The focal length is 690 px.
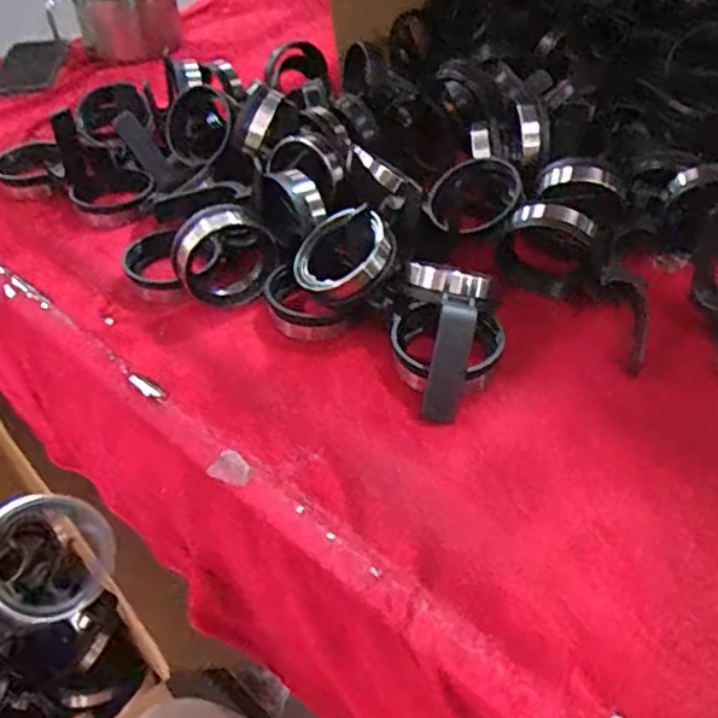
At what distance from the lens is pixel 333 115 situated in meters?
0.609

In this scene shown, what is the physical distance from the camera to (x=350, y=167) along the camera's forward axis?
0.553 meters

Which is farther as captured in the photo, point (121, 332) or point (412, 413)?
point (121, 332)

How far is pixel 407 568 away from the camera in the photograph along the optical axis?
353mm

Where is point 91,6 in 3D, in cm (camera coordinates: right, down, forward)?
(-32.5, -42.7, 83.5)

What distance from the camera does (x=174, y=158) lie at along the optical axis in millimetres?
646

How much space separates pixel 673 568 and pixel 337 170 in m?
0.373

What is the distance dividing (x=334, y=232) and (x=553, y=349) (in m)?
0.171

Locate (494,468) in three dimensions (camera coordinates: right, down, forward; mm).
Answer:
(78, 63, 399)

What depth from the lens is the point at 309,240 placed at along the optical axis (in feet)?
1.630

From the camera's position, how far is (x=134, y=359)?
480mm

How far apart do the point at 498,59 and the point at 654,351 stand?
1.139ft

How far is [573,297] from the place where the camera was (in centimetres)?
47.1

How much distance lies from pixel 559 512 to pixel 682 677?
0.095 metres

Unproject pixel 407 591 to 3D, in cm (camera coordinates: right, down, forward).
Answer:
(2.4, 11.5, 34.4)

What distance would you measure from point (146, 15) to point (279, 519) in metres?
0.763

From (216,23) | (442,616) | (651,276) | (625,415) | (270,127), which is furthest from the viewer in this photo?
(216,23)

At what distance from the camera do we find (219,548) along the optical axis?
45.1 cm

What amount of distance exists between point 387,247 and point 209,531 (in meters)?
0.219

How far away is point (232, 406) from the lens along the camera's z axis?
1.457 feet

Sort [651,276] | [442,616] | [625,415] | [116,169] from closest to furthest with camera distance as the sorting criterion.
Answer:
1. [442,616]
2. [625,415]
3. [651,276]
4. [116,169]

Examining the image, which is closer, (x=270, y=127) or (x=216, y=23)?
(x=270, y=127)
